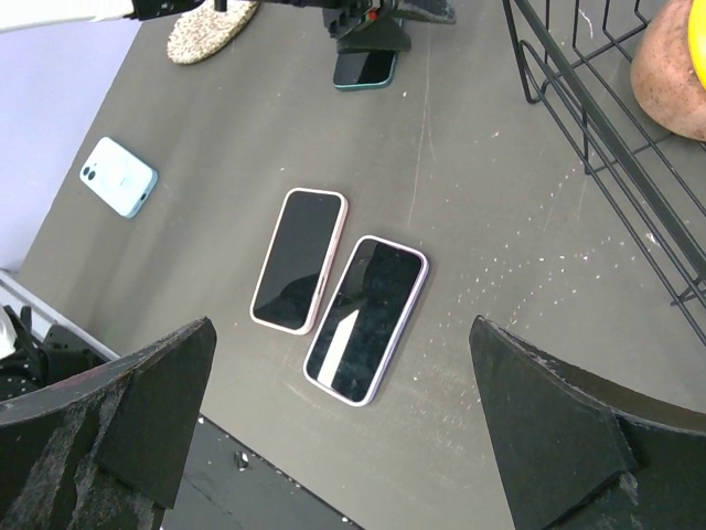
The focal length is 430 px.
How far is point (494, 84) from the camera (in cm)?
42.3
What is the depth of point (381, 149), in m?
0.457
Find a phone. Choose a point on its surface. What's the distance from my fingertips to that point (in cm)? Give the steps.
Where the fingertips would meet: pixel (342, 327), depth ≈ 14.9 cm
Phone: pixel (378, 289), depth ≈ 40.4 cm
Ahead = object depth - fingertip depth = 40.4 - 14.9 = 25.5 cm
Right of the fingertips ≈ 2.8 cm
Down from the fingertips ≈ 0.0 cm
Distance = √(ahead² + right² + down²) = √(25.5² + 2.8² + 0.0²) = 25.7 cm
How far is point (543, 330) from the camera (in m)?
0.350
